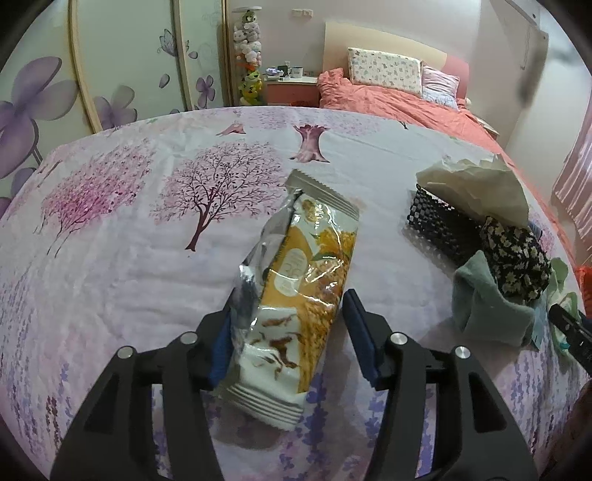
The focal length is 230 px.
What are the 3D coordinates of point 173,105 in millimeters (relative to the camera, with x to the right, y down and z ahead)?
(-742, -833, 1064)

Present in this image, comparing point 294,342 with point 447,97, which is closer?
point 294,342

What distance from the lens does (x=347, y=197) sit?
185mm

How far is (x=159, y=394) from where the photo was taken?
0.085m

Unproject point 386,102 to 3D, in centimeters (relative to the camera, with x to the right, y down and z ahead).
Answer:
(59.6, -90.9, 120.1)

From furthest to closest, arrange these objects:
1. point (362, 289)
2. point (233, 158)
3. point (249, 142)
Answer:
1. point (249, 142)
2. point (233, 158)
3. point (362, 289)

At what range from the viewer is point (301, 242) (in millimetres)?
111

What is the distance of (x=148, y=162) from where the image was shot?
8.66 inches

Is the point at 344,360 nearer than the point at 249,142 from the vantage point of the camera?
Yes

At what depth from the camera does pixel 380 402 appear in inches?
3.58

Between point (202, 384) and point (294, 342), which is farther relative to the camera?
point (294, 342)

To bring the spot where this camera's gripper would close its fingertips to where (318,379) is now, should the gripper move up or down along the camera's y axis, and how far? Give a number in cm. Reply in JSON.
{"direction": "down", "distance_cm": 3.5}

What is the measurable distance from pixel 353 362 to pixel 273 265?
0.219 ft

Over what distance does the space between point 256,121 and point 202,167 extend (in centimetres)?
12.1

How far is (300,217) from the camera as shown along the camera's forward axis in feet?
0.388

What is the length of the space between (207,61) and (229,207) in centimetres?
183.0

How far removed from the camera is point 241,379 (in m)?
0.072

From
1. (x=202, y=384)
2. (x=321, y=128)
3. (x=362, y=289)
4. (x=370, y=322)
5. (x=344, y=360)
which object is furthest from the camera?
(x=321, y=128)

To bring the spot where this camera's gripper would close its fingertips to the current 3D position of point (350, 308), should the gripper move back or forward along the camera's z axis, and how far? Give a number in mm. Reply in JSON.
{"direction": "back", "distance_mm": 34}

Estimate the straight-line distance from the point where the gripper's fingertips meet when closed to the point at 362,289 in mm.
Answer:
42

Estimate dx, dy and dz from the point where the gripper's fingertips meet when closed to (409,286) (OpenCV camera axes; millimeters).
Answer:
(76, -5, 4)

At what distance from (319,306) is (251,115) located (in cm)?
30.1

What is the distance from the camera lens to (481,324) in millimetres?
86

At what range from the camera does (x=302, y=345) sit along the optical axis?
85mm

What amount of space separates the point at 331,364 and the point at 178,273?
4.26 inches

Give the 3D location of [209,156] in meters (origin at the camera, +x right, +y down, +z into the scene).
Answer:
(-0.092, -0.092, 0.221)

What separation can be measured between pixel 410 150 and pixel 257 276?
0.266 metres
